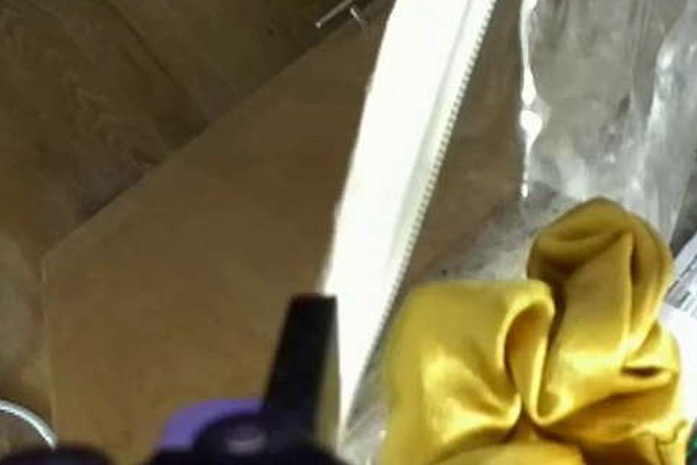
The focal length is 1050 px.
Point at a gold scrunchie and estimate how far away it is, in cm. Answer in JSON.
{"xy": [532, 365], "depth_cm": 20.4}
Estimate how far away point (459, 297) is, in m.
0.210
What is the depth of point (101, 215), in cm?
97.2
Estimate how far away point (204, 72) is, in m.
1.091
